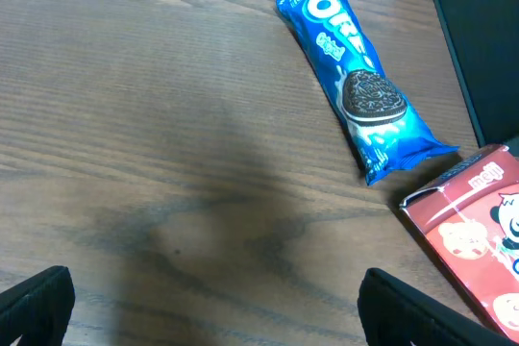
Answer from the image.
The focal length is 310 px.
The Hello Panda box at (462, 210) lies to the gripper's right.
The blue packet at (394, 139) sits 0.164m from the gripper's fingertips.
The approach-axis offset between the TCP and the Hello Panda box at (462, 210) is 0.078m.
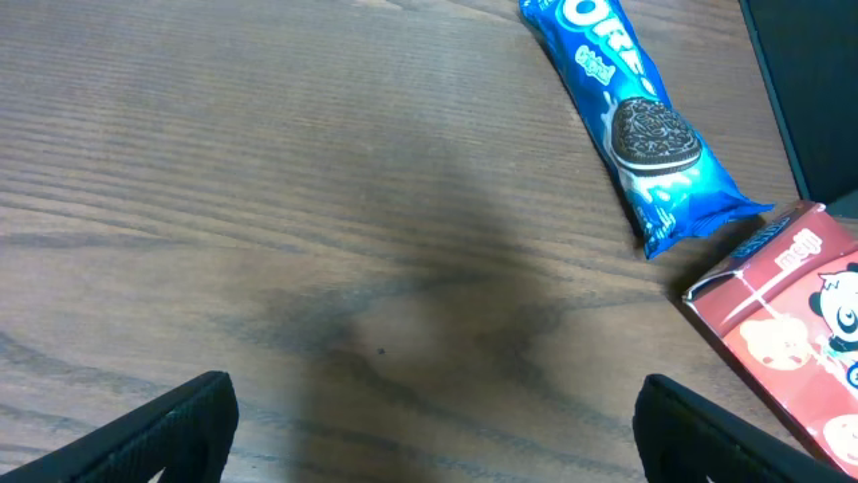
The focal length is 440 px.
The Hello Panda box at (772, 301) lies to the gripper's right.
The blue packet at (684, 195) sits 0.164m from the gripper's fingertips.
The approach-axis offset between the TCP and the Hello Panda box at (772, 301) is 0.076m.
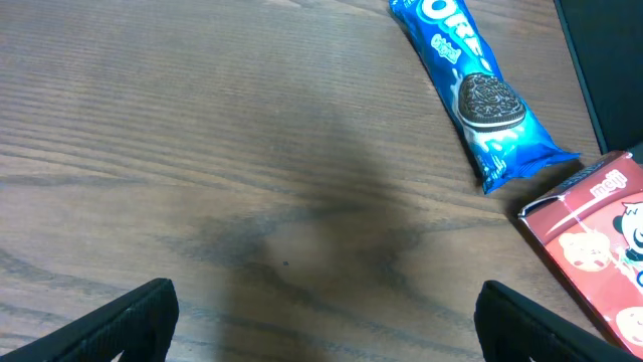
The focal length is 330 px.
The Hello Panda box at (584, 220) lies to the gripper's right.
The blue packet at (512, 146) sits 0.164m from the gripper's fingertips.
The approach-axis offset between the TCP and the Hello Panda box at (584, 220) is 0.077m.
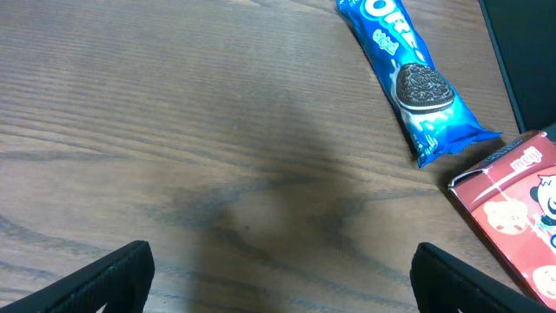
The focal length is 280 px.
The Hello Panda box at (505, 190) lies to the gripper's right.
The blue packet at (443, 126) sits 0.164m from the gripper's fingertips.
The approach-axis offset between the TCP and the Hello Panda box at (505, 190) is 0.077m.
